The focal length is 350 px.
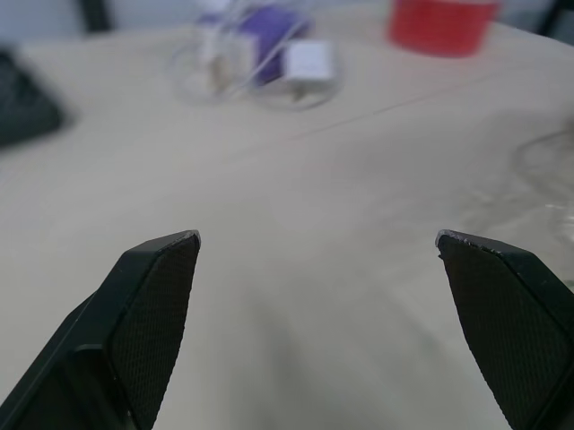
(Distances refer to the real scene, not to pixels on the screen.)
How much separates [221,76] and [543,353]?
455 mm

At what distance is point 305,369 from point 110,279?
134 millimetres

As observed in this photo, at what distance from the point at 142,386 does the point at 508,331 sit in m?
0.07

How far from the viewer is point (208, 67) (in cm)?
45.8

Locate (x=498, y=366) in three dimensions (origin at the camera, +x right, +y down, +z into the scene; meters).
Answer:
(0.044, 0.031, 0.073)

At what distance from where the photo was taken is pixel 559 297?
63 mm

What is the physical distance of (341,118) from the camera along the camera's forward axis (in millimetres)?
403

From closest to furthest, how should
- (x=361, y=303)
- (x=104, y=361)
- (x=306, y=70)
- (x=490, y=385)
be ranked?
(x=104, y=361) < (x=490, y=385) < (x=361, y=303) < (x=306, y=70)

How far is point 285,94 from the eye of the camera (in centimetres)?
42.8

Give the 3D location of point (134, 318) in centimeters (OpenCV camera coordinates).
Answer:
(-2.7, 1.8, 6.3)

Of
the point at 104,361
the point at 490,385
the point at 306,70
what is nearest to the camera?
the point at 104,361

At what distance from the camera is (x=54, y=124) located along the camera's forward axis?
329 mm

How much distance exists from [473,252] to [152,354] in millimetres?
75

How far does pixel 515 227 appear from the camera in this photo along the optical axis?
28.6cm

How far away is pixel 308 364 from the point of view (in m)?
0.18

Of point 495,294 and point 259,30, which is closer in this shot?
point 495,294

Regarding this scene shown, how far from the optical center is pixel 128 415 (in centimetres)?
6.2

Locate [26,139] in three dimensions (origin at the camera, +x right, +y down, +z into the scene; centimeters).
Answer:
(-24.3, -7.4, 32.3)

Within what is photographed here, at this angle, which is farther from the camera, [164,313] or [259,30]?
[259,30]

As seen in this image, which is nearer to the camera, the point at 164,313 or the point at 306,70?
the point at 164,313

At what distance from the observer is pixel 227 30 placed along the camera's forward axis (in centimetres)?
42.8

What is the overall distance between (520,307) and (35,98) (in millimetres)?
418

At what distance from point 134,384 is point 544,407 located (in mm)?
72
